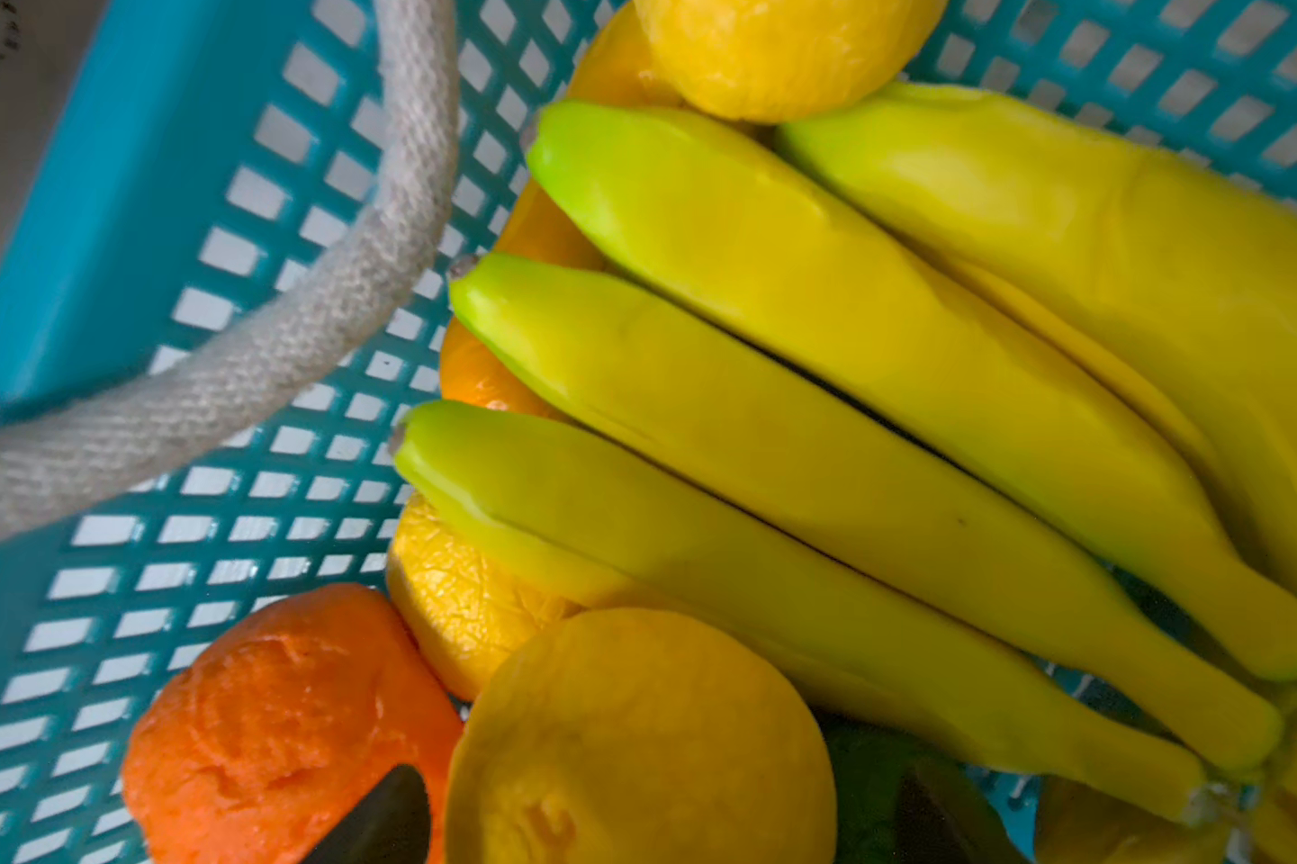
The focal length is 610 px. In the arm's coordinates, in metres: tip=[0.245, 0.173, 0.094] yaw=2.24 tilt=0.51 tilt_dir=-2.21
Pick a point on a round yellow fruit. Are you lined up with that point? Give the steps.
Round yellow fruit: pixel (638, 845)
Where the gripper would land: (656, 799)
Error right in the image ≈ 0.000 m
Error up in the image ≈ 0.005 m (measured in the arm's xy plane; from this camera angle, the point appears below the landing spot)
Image right, in the arm's axes = (cos(yaw), sin(yaw)) = (cos(2.24), sin(2.24)) = (-0.620, 0.784)
Image up, in the arm's axes = (-sin(yaw), cos(yaw)) = (-0.784, -0.620)
Move = error right * image right + error up * image up = 0.000 * (-0.620, 0.784) + 0.005 * (-0.784, -0.620) = (-0.004, -0.003) m
Target = tip + move = (0.245, 0.173) + (-0.004, -0.003) = (0.241, 0.170) m
Distance to move = sqrt((-0.004)^2 + (-0.003)^2) = 0.005 m
Lined up (within 0.02 m)? 0.005 < 0.02, so yes
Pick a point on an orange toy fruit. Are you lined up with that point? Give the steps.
Orange toy fruit: pixel (265, 733)
Where the gripper would land: (656, 799)
Error right in the image ≈ -0.072 m
Error up in the image ≈ 0.004 m
Image right, in the arm's axes = (cos(yaw), sin(yaw)) = (cos(2.24), sin(2.24)) = (-0.620, 0.784)
Image up, in the arm's axes = (-sin(yaw), cos(yaw)) = (-0.784, -0.620)
Move = error right * image right + error up * image up = -0.072 * (-0.620, 0.784) + 0.004 * (-0.784, -0.620) = (0.042, -0.059) m
Target = tip + move = (0.245, 0.173) + (0.042, -0.059) = (0.287, 0.114) m
Distance to move = sqrt(0.042^2 + (-0.059)^2) = 0.072 m
Lined up (within 0.02 m)? 0.072 >= 0.02, so no
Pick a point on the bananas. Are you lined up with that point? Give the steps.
Bananas: pixel (806, 452)
Where the gripper would land: (656, 799)
Error right in the image ≈ 0.026 m
Error up in the image ≈ 0.052 m
Image right, in the arm's axes = (cos(yaw), sin(yaw)) = (cos(2.24), sin(2.24)) = (-0.620, 0.784)
Image up, in the arm's axes = (-sin(yaw), cos(yaw)) = (-0.784, -0.620)
Move = error right * image right + error up * image up = 0.026 * (-0.620, 0.784) + 0.052 * (-0.784, -0.620) = (-0.057, -0.012) m
Target = tip + move = (0.245, 0.173) + (-0.057, -0.012) = (0.188, 0.161) m
Distance to move = sqrt((-0.057)^2 + (-0.012)^2) = 0.058 m
Lined up (within 0.02 m)? 0.058 >= 0.02, so no
